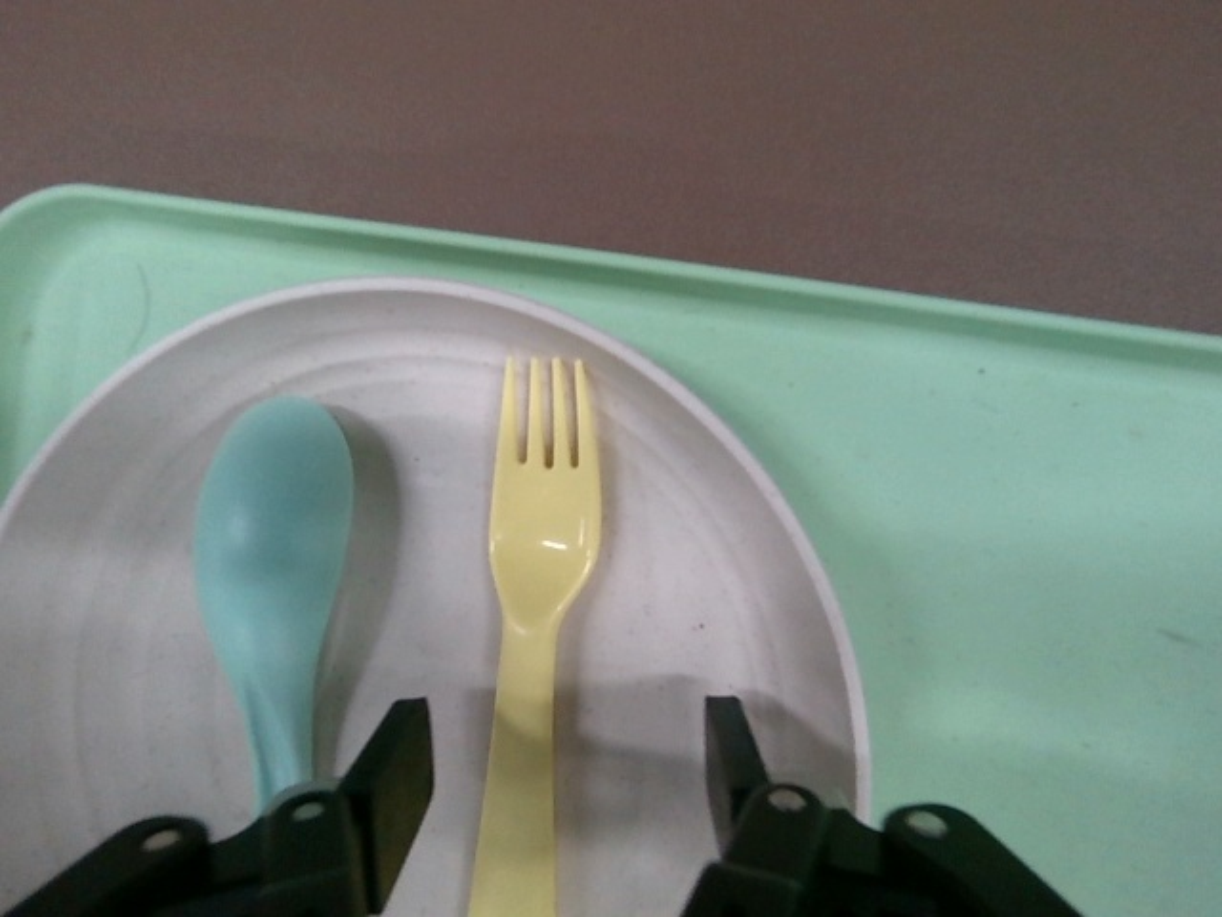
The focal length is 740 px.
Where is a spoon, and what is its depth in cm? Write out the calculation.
Pixel: (273, 514)
Edges: (197, 590), (329, 611)
Size in pixels = √((329 - 197)² + (611 - 590)²) = 134 px
Physical size ≈ 2.8 cm
Depth = focal length × physical size / size in pixels = 740 × 2.8 / 134 = 15.5 cm
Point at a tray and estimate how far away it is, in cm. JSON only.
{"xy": [999, 476], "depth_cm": 16.0}
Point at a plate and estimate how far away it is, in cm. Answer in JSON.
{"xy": [707, 600], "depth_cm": 16.5}
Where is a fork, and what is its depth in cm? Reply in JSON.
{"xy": [545, 526], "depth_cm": 16.2}
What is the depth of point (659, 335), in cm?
16.8
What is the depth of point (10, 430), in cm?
18.4
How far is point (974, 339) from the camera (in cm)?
16.1
